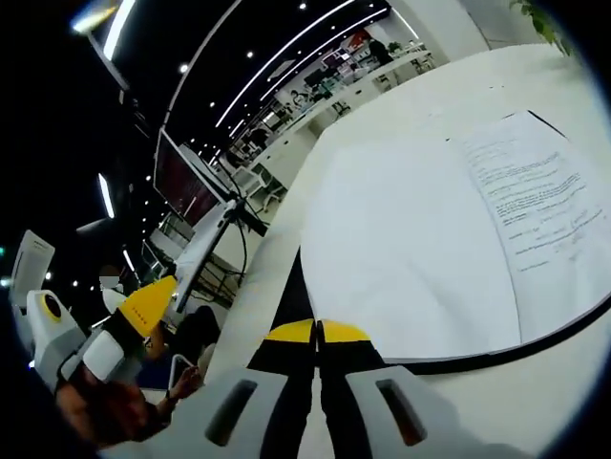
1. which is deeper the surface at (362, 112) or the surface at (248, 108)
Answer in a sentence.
I'd go with the surface at (248, 108).
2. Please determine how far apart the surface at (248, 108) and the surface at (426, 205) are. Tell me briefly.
Just about 635cm.
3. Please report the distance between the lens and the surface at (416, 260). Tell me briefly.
18cm.
